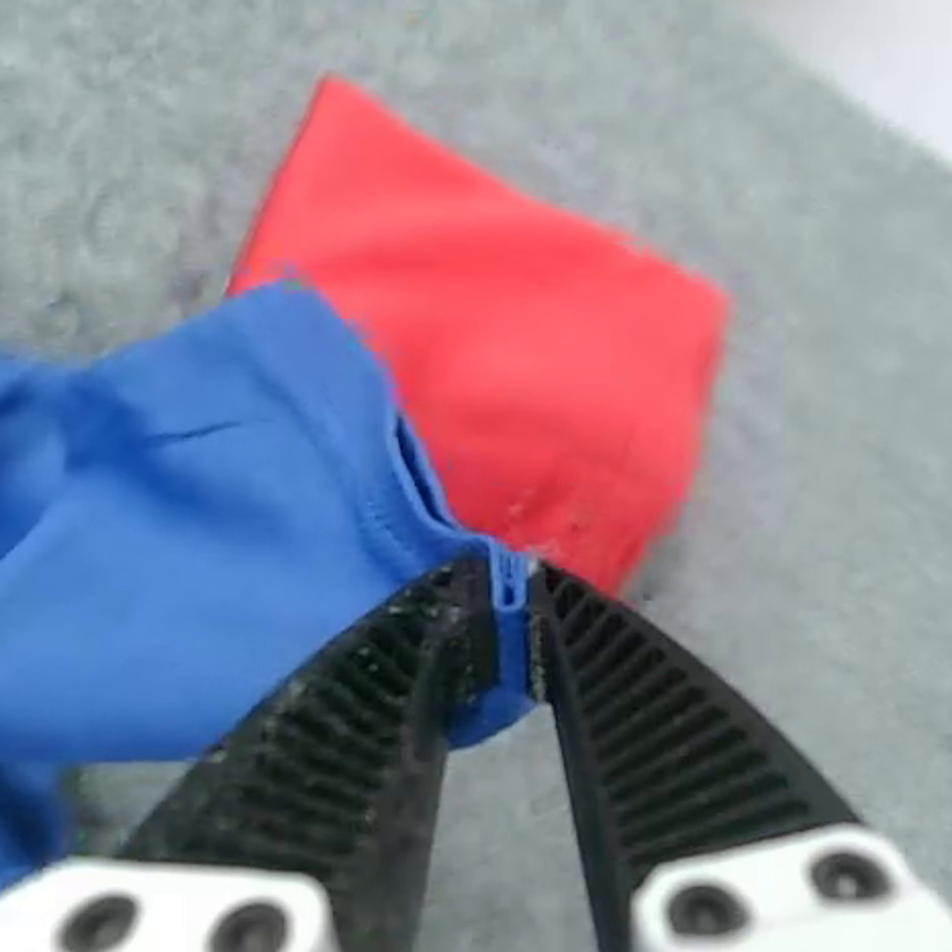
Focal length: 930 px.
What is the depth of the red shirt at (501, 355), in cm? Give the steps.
True size ≈ 15.8 cm
Edges: (257, 221), (695, 462)
Apparent size = sqrt((695 - 257)^2 + (462 - 221)^2) = 500 px
Distance = focal length * true size / apparent size = 930 * 15.8 / 500 = 29.4 cm
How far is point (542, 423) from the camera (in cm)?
29.3
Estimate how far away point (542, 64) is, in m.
0.372
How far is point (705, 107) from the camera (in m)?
0.415
